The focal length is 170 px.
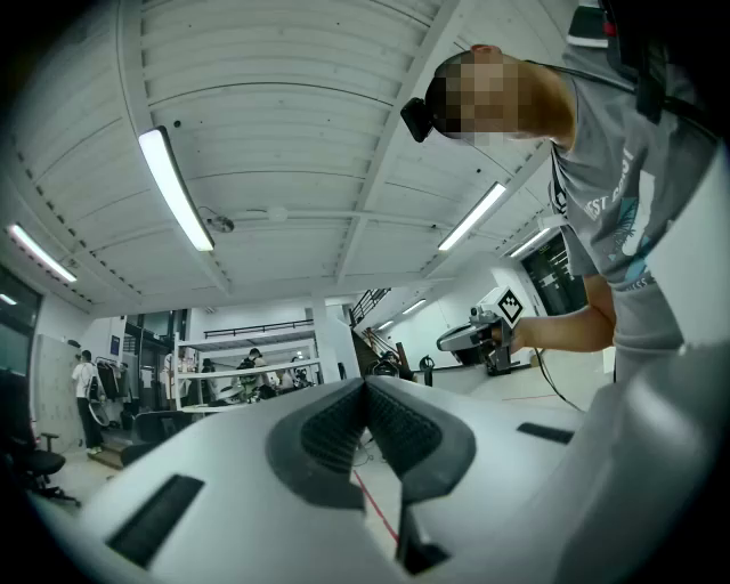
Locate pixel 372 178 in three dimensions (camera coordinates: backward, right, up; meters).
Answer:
(-1.598, 0.046, 1.191)

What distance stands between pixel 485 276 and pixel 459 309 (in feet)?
4.446

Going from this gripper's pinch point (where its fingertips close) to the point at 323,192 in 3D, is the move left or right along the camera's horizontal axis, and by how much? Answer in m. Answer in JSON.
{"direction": "left", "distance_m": 0.512}

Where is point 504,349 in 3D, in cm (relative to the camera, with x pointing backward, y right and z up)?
(-27.7, 26.9, -11.3)

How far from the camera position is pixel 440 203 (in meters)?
2.370

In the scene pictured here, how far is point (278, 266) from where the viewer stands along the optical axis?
9.026 feet

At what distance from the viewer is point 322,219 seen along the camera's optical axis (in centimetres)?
212.4

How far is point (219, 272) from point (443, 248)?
3.635m

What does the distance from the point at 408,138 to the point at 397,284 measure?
3.149 m

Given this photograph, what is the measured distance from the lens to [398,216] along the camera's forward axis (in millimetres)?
2389

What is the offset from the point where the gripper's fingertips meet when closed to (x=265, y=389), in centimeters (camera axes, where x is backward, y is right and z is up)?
(-187.0, -142.5, -128.6)

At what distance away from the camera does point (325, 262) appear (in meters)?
3.073

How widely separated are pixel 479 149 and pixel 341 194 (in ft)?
6.033

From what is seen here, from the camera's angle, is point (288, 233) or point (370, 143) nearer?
point (370, 143)

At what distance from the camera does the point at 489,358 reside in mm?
287

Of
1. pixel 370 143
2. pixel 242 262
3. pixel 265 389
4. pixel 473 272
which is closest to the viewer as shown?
pixel 370 143

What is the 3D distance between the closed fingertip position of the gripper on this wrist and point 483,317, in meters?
0.299

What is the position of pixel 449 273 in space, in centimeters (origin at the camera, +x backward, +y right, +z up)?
(-517.3, 261.8, 62.2)

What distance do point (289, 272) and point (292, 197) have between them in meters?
1.601

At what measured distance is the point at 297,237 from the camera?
7.500 feet

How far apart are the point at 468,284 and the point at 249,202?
5.368 meters

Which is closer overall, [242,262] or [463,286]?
[242,262]

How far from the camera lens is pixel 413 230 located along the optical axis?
9.393 feet

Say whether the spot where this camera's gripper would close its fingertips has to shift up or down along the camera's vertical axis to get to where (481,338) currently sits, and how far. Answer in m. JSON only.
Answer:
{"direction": "down", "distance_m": 0.033}

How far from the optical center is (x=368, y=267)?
3.668m

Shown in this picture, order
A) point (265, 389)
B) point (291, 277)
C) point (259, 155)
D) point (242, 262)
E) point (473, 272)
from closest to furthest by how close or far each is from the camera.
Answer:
point (259, 155) < point (265, 389) < point (242, 262) < point (291, 277) < point (473, 272)

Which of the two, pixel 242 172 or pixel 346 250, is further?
pixel 346 250
